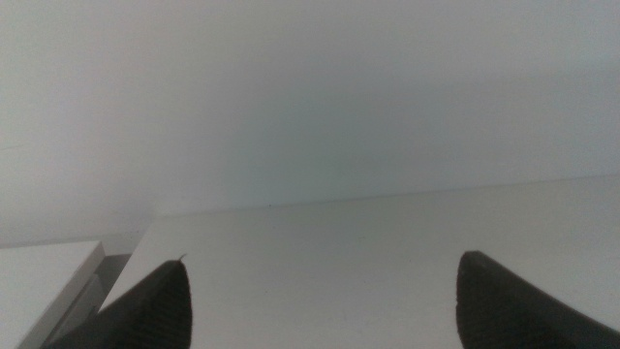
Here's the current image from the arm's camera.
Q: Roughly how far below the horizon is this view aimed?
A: Approximately 22 degrees.
